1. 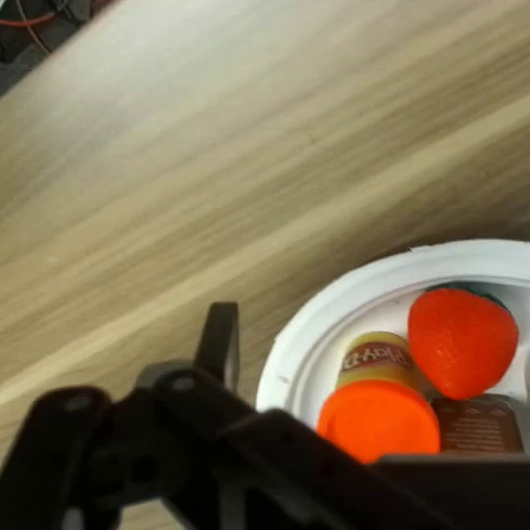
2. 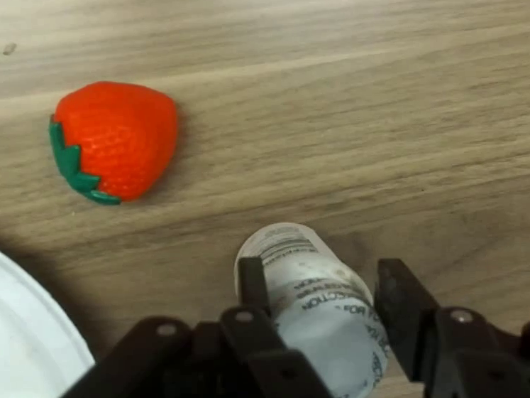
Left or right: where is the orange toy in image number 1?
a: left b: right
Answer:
b
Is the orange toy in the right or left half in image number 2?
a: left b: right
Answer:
a
